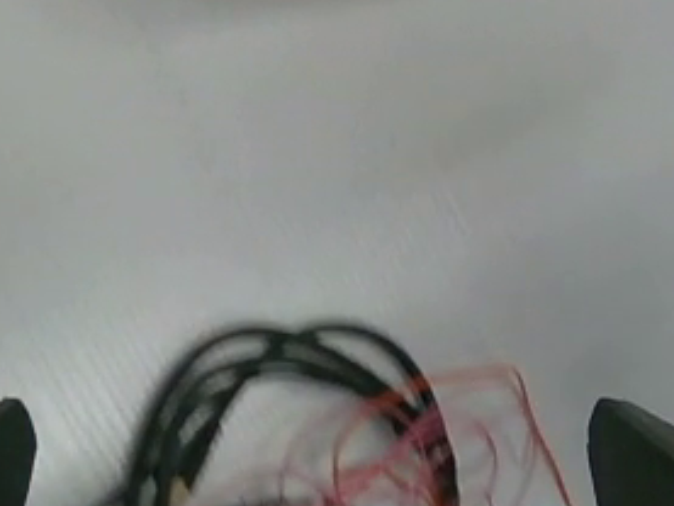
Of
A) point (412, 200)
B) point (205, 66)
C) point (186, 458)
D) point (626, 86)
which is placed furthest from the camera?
point (626, 86)

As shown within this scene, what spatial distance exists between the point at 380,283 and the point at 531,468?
109 mm

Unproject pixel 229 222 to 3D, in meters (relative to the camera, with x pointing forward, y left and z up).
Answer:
(0.391, 0.044, 0.012)

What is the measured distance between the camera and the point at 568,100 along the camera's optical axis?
1.586 ft

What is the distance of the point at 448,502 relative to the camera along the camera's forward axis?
40.1cm

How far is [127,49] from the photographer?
38.9cm

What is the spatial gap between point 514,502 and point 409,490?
5.4cm

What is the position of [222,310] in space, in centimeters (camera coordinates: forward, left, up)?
(38.1, 4.6, -2.3)

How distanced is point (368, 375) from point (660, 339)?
16.8 centimetres

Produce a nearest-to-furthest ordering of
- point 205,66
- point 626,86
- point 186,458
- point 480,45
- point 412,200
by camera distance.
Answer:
point 186,458 < point 205,66 < point 412,200 < point 480,45 < point 626,86

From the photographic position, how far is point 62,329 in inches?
13.87

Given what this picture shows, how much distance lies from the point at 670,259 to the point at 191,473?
27.3 centimetres

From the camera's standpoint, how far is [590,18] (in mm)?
503

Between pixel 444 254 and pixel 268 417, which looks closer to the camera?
pixel 268 417

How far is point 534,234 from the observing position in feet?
1.496

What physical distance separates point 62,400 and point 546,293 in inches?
8.97

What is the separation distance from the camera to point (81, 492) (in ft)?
1.121

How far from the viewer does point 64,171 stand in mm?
367

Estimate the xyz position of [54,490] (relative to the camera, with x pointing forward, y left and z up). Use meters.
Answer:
(0.338, 0.102, -0.086)

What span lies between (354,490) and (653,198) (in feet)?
0.741

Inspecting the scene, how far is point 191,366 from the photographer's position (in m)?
0.365

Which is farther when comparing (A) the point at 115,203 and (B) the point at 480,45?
(B) the point at 480,45

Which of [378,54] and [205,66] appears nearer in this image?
[205,66]
